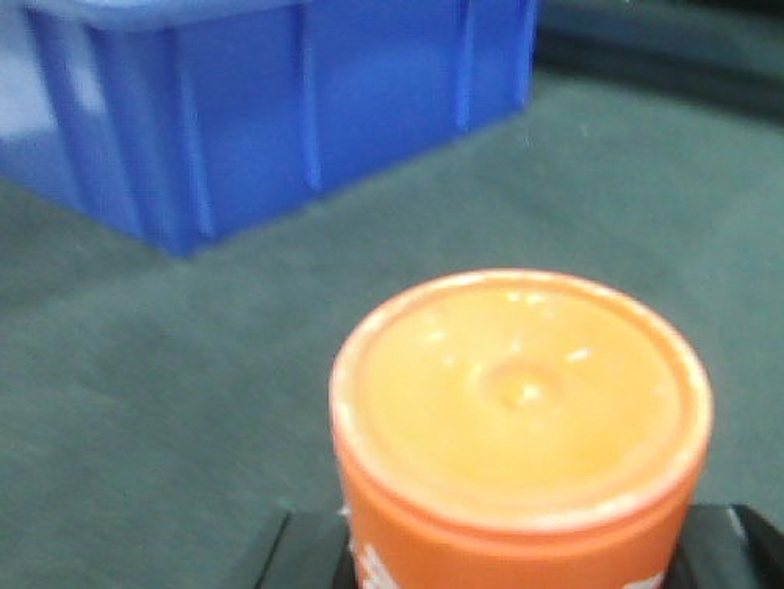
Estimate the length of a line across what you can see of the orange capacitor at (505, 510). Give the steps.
True size ~ 3.7 cm
Edges: (346, 510), (687, 510)
Size in pixels = 687 - 346 = 341 px
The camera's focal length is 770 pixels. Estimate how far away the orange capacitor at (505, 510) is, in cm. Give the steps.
Depth = focal length * true size / size in pixels = 770 * 3.7 / 341 = 8.4 cm
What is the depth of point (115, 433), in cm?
38.1
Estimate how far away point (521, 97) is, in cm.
79.4
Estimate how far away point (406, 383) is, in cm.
8.7
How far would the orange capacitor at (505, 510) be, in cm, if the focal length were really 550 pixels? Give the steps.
Depth = focal length * true size / size in pixels = 550 * 3.7 / 341 = 6.0 cm
